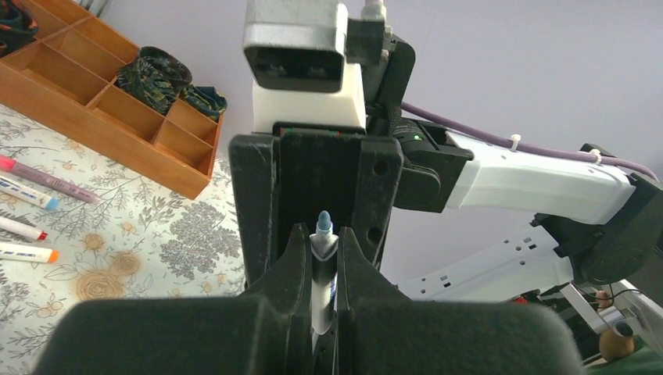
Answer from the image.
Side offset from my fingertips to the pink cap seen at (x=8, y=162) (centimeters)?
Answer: Left 32.3 cm
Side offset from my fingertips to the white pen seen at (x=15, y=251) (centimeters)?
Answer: Left 27.3 cm
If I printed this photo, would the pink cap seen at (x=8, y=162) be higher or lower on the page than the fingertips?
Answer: Higher
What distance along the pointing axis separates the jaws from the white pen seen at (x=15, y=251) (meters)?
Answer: 0.062 m
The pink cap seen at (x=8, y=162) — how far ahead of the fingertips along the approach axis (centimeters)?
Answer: 15.4 cm
